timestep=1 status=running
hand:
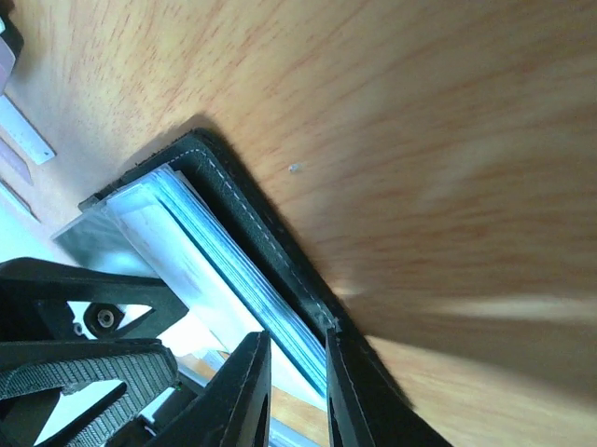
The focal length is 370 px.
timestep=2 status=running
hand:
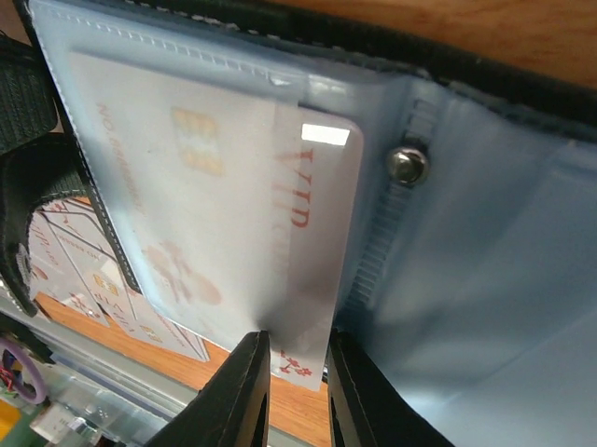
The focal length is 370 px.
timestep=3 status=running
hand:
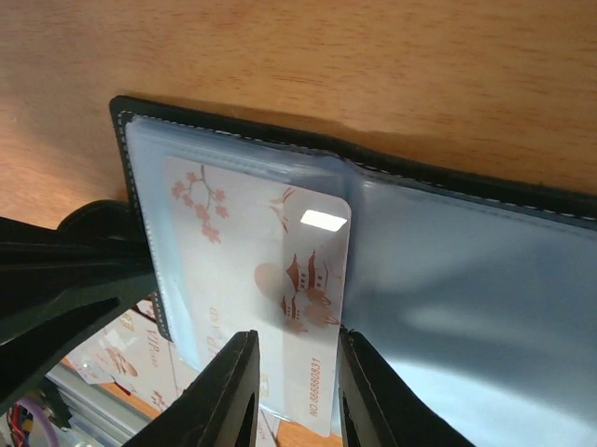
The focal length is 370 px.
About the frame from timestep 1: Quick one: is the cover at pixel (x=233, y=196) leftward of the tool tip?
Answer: yes
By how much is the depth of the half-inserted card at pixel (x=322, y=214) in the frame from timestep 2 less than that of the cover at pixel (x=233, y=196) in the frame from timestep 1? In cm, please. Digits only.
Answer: 2.4
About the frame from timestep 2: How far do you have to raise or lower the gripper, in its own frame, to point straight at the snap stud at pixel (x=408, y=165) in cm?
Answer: 5.6 up
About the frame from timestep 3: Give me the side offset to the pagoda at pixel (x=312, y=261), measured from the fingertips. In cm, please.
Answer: 0.3 to the right
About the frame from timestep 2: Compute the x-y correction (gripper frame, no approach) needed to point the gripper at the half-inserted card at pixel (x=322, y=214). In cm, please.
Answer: 0.4 to the right, 4.8 up
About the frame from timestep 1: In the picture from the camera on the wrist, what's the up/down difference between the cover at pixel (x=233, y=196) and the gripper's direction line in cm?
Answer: 4.1 up
